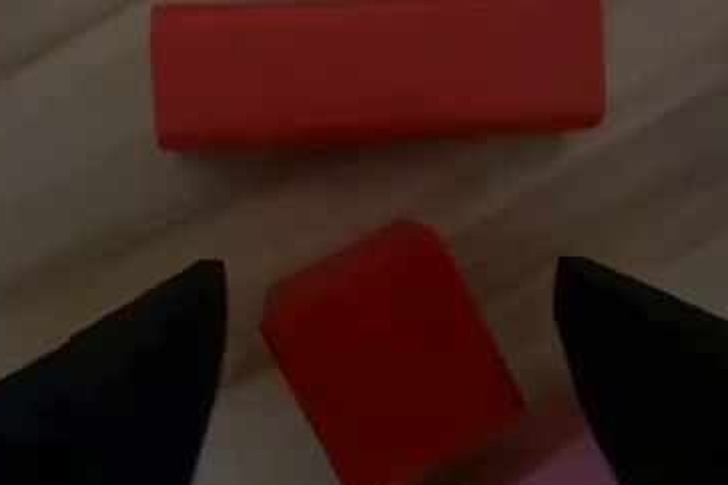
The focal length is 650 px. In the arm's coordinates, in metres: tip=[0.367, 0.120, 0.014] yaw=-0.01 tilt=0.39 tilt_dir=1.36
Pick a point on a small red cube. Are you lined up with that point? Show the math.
Small red cube: pixel (386, 359)
Going straight down, the gripper lands at: (391, 287)
Gap right in the image ~ -0.003 m
Gap up in the image ~ -0.009 m
Image right, in the arm's axes = (cos(yaw), sin(yaw)) = (cos(-0.01), sin(-0.01)) = (1.000, -0.010)
Image up, in the arm's axes = (-sin(yaw), cos(yaw)) = (0.010, 1.000)
Move = gap right * image right + gap up * image up = -0.003 * (1.000, -0.010) + (-0.009) * (0.010, 1.000) = (-0.003, -0.009) m
New position = tip + move = (0.367, 0.120) + (-0.003, -0.009) = (0.364, 0.111) m
Distance to move = sqrt((-0.003)**2 + (-0.009)**2) = 0.009 m
Lined up (within 0.02 m)? 0.009 < 0.02, so yes
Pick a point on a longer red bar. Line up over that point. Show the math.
Longer red bar: pixel (380, 67)
Going straight down, the gripper lands at: (391, 287)
Gap right in the image ~ -0.002 m
Gap up in the image ~ 0.037 m
Image right, in the arm's axes = (cos(yaw), sin(yaw)) = (cos(-0.01), sin(-0.01)) = (1.000, -0.010)
Image up, in the arm's axes = (-sin(yaw), cos(yaw)) = (0.010, 1.000)
Move = gap right * image right + gap up * image up = -0.002 * (1.000, -0.010) + 0.037 * (0.010, 1.000) = (-0.002, 0.037) m
New position = tip + move = (0.367, 0.120) + (-0.002, 0.037) = (0.365, 0.157) m
Distance to move = sqrt((-0.002)**2 + 0.037**2) = 0.037 m
Lined up already (within 0.02 m)? 0.037 >= 0.02, so no
